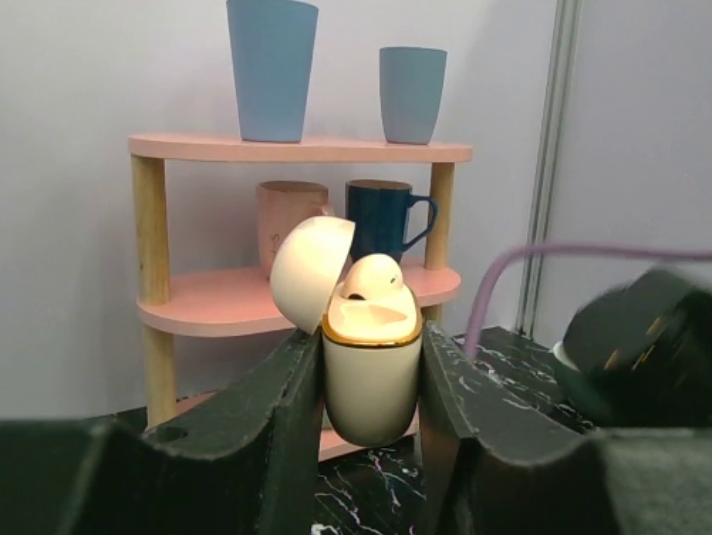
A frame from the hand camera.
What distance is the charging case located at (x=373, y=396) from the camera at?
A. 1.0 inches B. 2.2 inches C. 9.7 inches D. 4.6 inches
D. 4.6 inches
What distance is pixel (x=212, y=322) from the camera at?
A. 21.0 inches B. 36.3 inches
A. 21.0 inches
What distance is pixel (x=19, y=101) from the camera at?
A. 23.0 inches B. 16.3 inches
A. 23.0 inches
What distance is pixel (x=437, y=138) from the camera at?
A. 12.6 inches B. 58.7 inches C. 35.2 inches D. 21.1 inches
C. 35.2 inches
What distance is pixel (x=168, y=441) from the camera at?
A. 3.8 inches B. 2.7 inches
B. 2.7 inches
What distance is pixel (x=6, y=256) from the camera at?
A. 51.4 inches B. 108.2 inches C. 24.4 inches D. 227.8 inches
C. 24.4 inches
